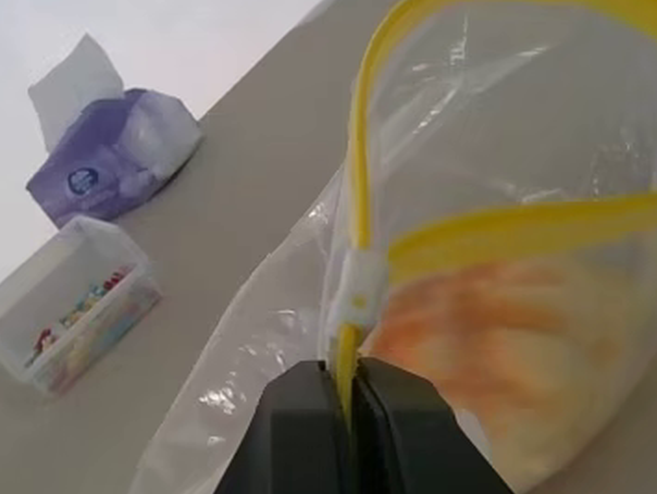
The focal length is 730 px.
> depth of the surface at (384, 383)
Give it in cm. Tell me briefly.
In camera coordinates, the surface at (384, 383) has a depth of 8.4 centimetres.
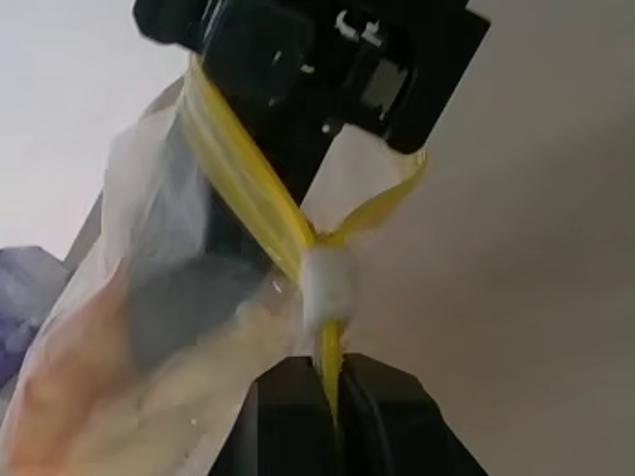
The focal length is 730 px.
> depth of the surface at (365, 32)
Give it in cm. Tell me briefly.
In camera coordinates, the surface at (365, 32) has a depth of 13.2 centimetres.
